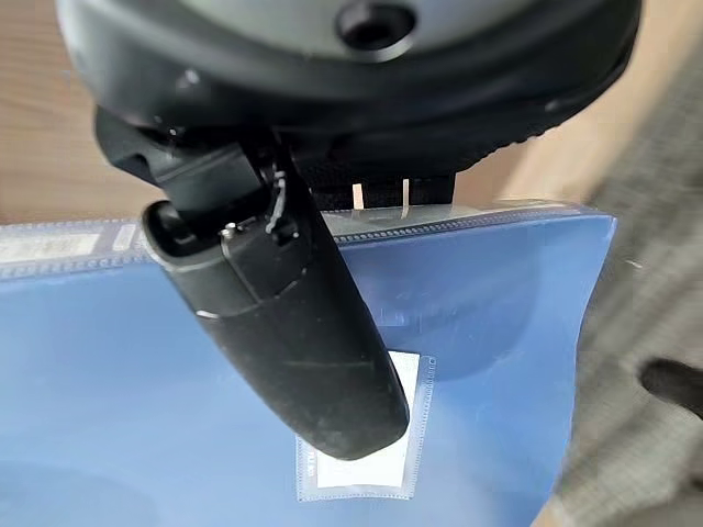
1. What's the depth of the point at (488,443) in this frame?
15.3 cm
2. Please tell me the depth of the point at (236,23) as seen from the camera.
3.9 cm
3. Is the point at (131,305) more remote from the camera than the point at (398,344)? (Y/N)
N
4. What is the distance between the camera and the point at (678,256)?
50.7 cm
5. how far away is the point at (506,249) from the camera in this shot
9.8 cm
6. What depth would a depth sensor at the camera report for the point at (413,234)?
9.5 cm
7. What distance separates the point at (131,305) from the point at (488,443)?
15.4 cm
